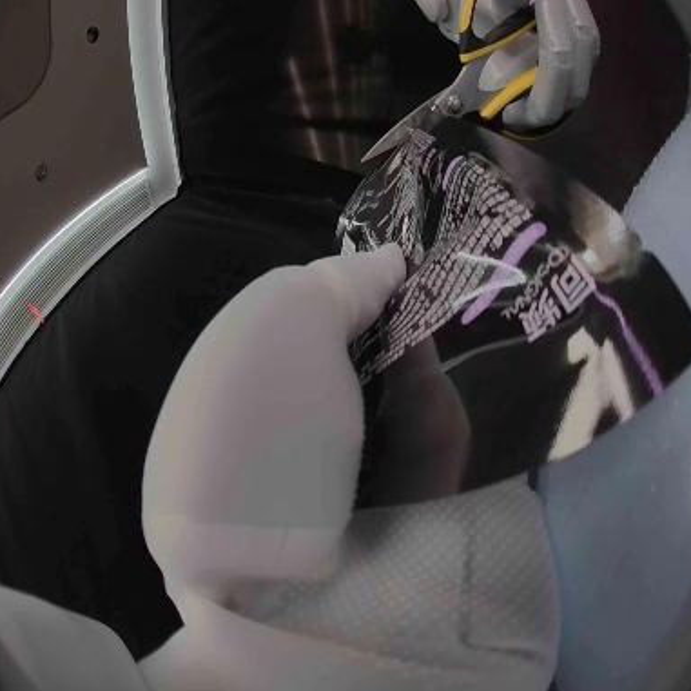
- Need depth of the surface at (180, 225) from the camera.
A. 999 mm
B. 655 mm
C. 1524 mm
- A
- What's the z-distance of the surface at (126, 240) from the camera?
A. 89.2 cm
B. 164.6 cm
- A
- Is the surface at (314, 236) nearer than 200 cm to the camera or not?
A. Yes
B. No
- A
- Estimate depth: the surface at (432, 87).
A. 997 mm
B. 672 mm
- B
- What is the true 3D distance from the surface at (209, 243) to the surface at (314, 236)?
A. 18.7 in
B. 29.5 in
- A
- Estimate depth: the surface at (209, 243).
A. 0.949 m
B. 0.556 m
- A
